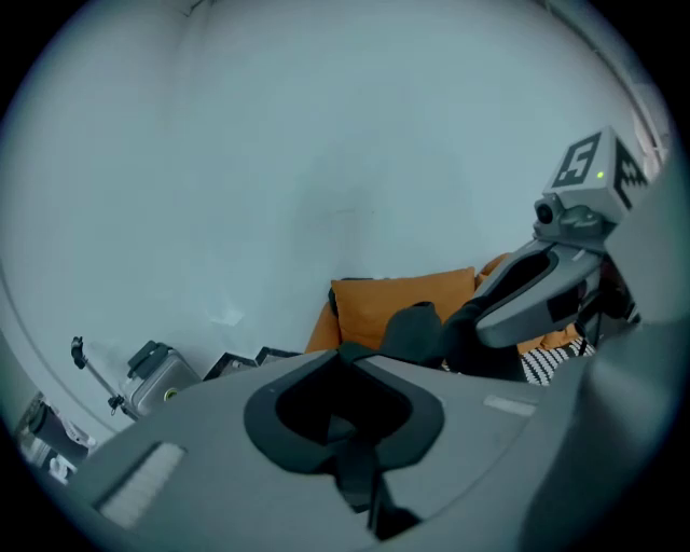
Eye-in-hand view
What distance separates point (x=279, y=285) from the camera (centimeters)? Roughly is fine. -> The depth is 81 centimeters.
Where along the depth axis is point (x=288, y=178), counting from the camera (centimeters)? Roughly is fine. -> The depth is 60 centimeters.
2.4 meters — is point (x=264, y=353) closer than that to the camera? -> Yep.
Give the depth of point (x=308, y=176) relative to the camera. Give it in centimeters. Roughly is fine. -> That's 59 centimeters.
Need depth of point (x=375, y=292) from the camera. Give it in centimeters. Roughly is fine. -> Close to 57 centimeters.
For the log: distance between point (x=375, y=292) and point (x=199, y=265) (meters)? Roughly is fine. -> Close to 1.07 meters.
